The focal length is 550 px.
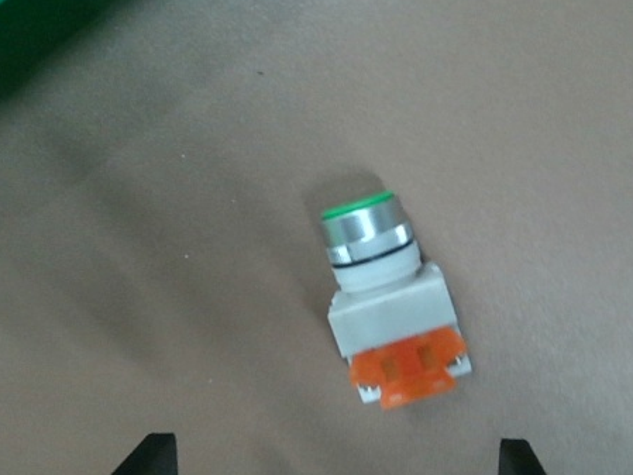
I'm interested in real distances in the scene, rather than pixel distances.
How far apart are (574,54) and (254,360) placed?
14.8 centimetres

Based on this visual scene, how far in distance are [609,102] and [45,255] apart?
0.196m

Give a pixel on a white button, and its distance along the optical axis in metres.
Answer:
(386, 299), 0.159 metres

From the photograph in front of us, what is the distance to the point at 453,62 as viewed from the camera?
173 mm

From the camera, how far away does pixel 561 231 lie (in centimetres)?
17.7

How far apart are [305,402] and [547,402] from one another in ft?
0.287

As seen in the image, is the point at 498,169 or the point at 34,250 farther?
the point at 34,250

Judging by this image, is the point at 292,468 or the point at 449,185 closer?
the point at 449,185

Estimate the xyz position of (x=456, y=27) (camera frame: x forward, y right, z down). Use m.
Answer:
(0.172, 0.044, -0.066)

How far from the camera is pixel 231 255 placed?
0.191 meters

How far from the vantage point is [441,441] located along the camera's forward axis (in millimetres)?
192

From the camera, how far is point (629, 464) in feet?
0.609

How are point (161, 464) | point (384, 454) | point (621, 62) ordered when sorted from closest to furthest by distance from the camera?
point (161, 464) < point (621, 62) < point (384, 454)

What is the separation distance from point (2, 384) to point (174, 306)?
7.1 cm

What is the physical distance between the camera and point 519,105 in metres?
0.173

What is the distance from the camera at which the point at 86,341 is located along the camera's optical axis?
0.201m

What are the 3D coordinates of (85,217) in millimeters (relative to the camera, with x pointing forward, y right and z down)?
(194, -78, -6)

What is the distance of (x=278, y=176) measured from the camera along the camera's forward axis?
0.607 ft
